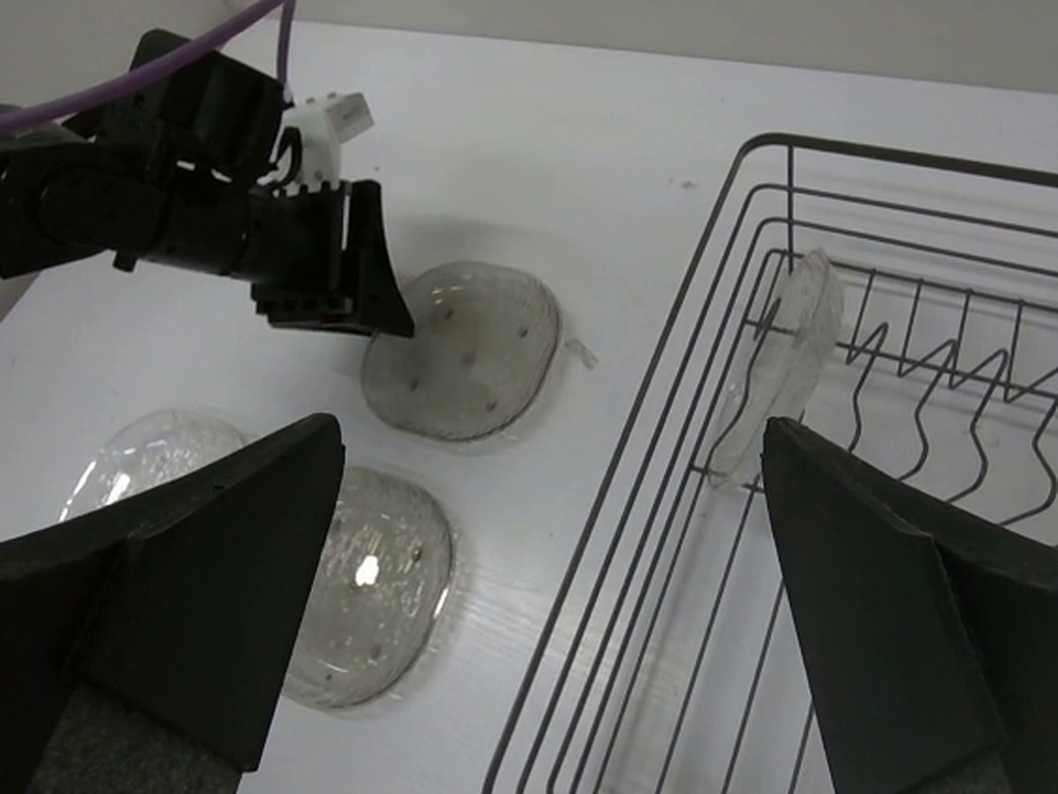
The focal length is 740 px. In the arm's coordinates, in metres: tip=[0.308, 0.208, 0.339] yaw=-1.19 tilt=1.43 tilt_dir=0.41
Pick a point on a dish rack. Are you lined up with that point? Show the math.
Dish rack: at (993, 372)
Where the gripper would land if lowered straight down: (696, 665)
Error right in the picture: about 0.199 m
Error up in the picture: about 0.164 m
Picture right, in the arm's axes = (cos(yaw), sin(yaw)) = (cos(-1.19), sin(-1.19)) = (0.372, -0.928)
Picture up, in the arm's axes = (-sin(yaw), cos(yaw)) = (0.928, 0.372)
Move = error right * picture right + error up * picture up = 0.199 * (0.372, -0.928) + 0.164 * (0.928, 0.372) = (0.226, -0.124) m
New position = tip + move = (0.308, 0.208) + (0.226, -0.124) = (0.534, 0.084) m
Distance to move = sqrt(0.226^2 + (-0.124)^2) = 0.258 m
Lined up (within 0.02 m)? 0.258 >= 0.02, so no
